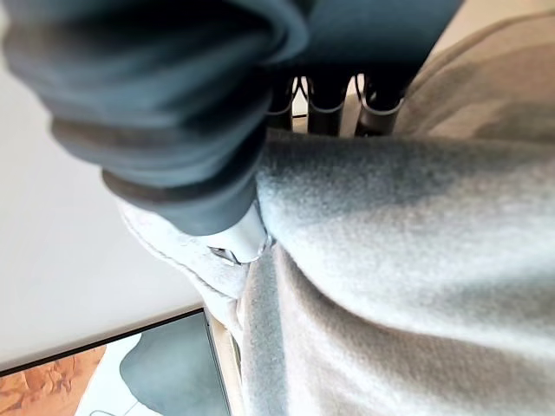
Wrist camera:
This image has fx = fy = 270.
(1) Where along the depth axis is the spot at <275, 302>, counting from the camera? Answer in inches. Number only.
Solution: 5.2
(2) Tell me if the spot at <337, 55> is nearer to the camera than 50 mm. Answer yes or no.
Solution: No.
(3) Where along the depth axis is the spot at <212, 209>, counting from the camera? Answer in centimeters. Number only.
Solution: 7.6
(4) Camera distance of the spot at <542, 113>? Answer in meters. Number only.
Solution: 0.097
